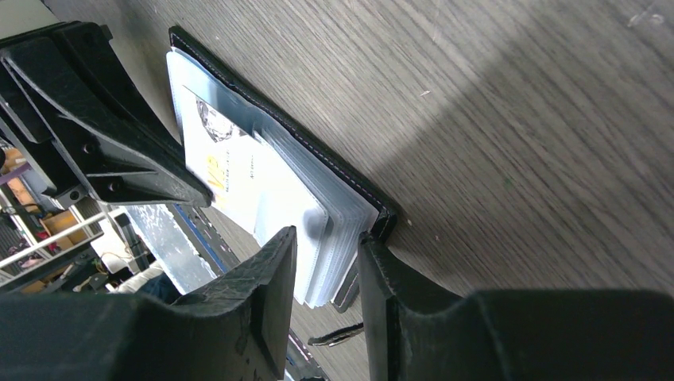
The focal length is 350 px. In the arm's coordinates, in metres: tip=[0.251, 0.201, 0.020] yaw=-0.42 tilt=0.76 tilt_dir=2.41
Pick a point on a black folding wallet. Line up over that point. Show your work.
Black folding wallet: at (183, 41)
Going straight down, the gripper lands at: (325, 236)
Gap right in the image: about -0.109 m
Gap up in the image: about 0.060 m
Image right, in the arm's axes = (cos(yaw), sin(yaw)) = (cos(-0.42), sin(-0.42)) = (0.913, -0.408)
Image up, in the arm's axes = (-sin(yaw), cos(yaw)) = (0.408, 0.913)
Move = gap right * image right + gap up * image up = -0.109 * (0.913, -0.408) + 0.060 * (0.408, 0.913) = (-0.075, 0.099) m
New position = tip + move = (0.251, 0.201) + (-0.075, 0.099) = (0.176, 0.300) m
Length of the move = sqrt((-0.075)^2 + 0.099^2) = 0.124 m
Lined up before moving (within 0.02 m)? 0.124 >= 0.02, so no
